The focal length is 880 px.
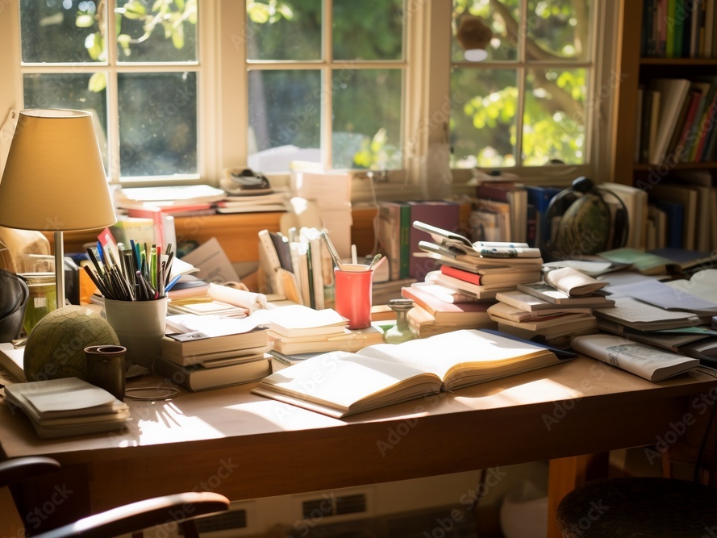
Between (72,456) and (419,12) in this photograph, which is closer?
(72,456)

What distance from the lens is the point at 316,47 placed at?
9.54 feet

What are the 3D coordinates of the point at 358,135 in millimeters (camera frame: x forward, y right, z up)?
(3012, 0, 457)

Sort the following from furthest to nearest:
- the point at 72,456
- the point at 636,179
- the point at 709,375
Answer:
the point at 636,179 → the point at 709,375 → the point at 72,456

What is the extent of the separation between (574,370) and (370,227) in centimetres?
113

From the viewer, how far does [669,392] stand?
1.84 metres

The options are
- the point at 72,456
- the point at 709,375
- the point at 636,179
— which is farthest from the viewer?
the point at 636,179

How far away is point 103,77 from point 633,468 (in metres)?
2.18

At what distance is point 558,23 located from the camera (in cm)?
322

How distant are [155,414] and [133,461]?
3.6 inches

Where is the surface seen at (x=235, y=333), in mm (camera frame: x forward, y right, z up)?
(1824, -257, -134)

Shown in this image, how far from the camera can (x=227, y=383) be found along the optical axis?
5.94ft

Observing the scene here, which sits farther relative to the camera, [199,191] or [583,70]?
[583,70]

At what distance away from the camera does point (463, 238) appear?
7.43 ft

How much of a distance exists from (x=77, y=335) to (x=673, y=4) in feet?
8.30

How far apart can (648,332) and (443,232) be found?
0.57 metres

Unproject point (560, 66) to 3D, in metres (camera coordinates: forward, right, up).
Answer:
(3.23, 0.75, 0.75)

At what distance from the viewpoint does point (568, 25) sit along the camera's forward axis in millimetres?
3243

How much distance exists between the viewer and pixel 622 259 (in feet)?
8.95

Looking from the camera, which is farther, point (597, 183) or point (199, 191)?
point (597, 183)

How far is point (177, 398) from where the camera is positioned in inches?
68.3

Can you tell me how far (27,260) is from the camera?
2279mm

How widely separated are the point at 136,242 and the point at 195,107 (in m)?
0.57
